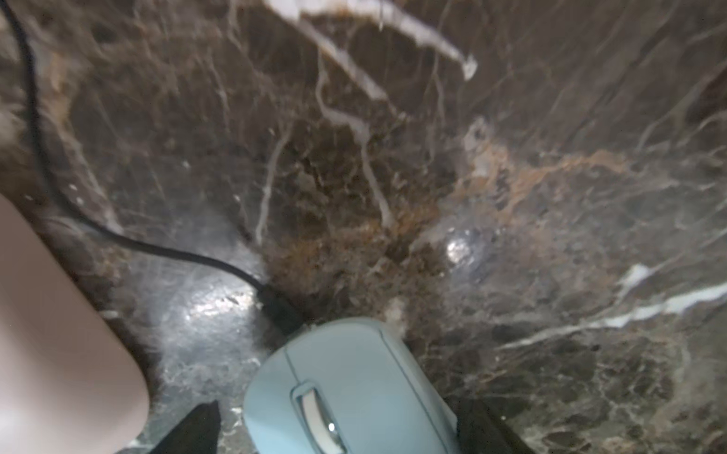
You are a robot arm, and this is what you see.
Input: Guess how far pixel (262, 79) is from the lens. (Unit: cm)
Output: Roughly 8.7 centimeters.
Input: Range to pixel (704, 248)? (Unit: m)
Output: 0.106 meters.
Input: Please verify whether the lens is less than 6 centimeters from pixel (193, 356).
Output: No.
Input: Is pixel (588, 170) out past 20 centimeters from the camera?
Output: No.
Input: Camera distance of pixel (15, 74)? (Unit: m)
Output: Pixel (15, 74) sits about 0.083 meters away.
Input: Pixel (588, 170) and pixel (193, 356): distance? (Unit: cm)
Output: It comes to 14.3 centimeters.
